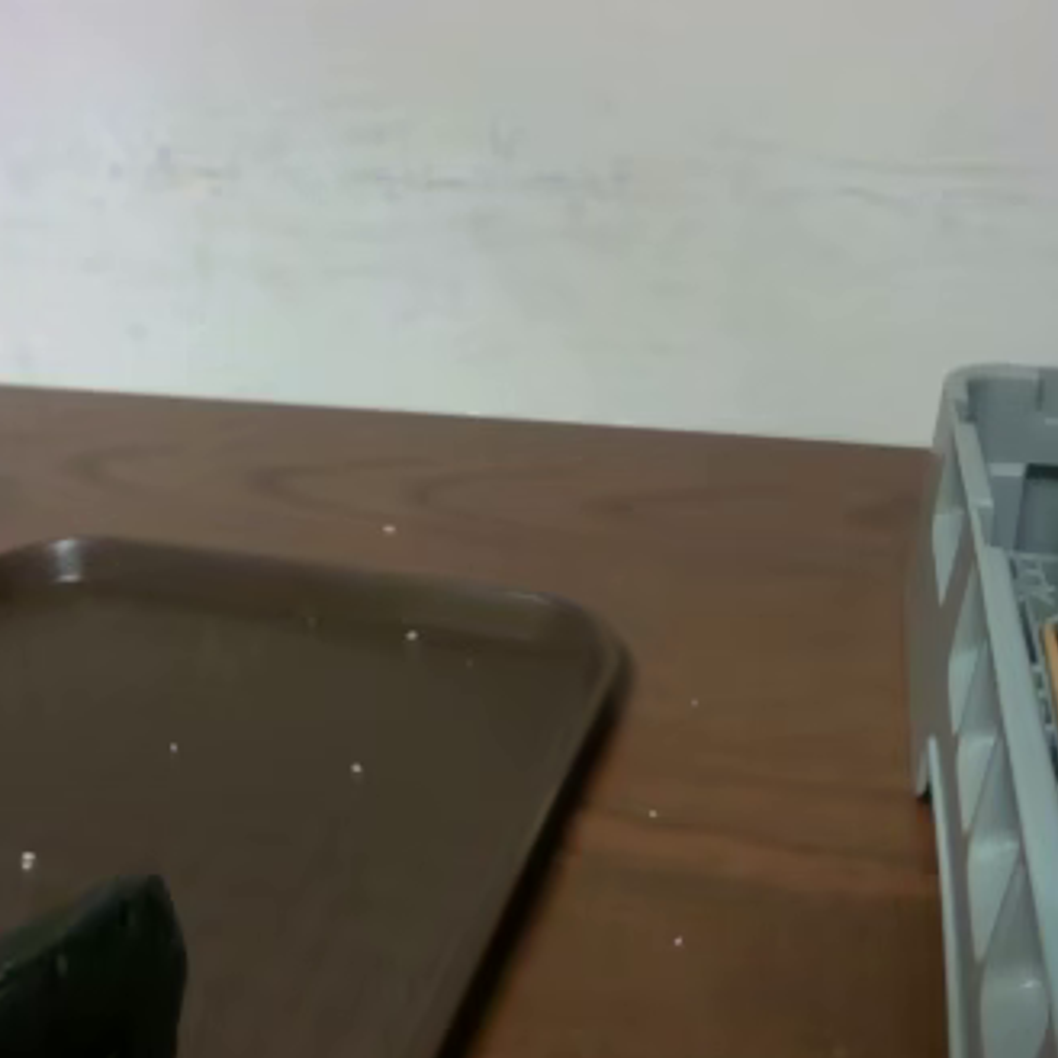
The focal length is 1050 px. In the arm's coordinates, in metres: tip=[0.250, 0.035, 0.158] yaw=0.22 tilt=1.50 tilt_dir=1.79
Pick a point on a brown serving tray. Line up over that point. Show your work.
Brown serving tray: at (287, 734)
Going straight down, the gripper lands: below the image
Error right in the image ≈ -0.144 m
Error up in the image ≈ 0.236 m
Image right, in the arm's axes = (cos(yaw), sin(yaw)) = (cos(0.22), sin(0.22)) = (0.976, 0.218)
Image up, in the arm's axes = (-sin(yaw), cos(yaw)) = (-0.218, 0.976)
Move = error right * image right + error up * image up = -0.144 * (0.976, 0.218) + 0.236 * (-0.218, 0.976) = (-0.192, 0.199) m
New position = tip + move = (0.250, 0.035) + (-0.192, 0.199) = (0.058, 0.234) m
Distance to move = sqrt((-0.192)^2 + 0.199^2) = 0.277 m
Lined up to begin with (within 0.02 m)? 0.277 >= 0.02, so no
